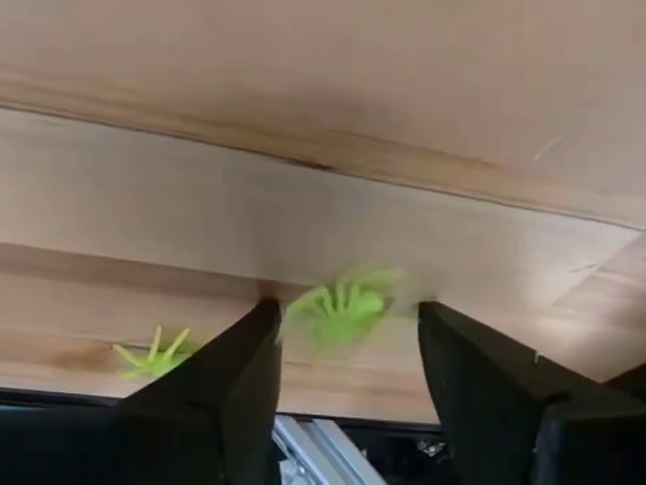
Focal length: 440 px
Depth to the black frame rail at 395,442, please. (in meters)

Roughly 0.192 meters.

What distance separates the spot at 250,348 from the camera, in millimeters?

Roughly 76 millimeters.

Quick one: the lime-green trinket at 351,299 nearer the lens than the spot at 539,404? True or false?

False.

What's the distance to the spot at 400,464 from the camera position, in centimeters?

Roughly 19.0 centimeters.

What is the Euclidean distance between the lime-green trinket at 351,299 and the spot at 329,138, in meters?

Roughly 0.048 meters.

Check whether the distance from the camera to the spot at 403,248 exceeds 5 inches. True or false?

False.

